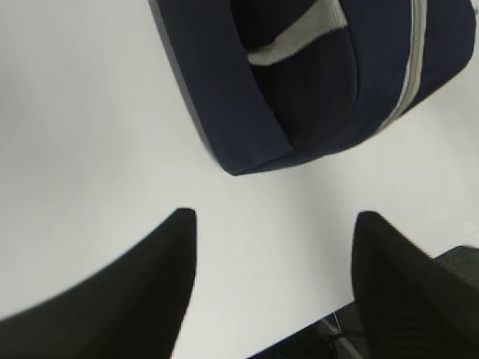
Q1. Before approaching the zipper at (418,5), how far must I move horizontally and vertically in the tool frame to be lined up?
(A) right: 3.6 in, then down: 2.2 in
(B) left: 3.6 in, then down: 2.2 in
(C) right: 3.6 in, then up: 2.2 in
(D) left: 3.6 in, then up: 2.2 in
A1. (C) right: 3.6 in, then up: 2.2 in

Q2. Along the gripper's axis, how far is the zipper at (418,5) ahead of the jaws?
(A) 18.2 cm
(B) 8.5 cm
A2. (A) 18.2 cm

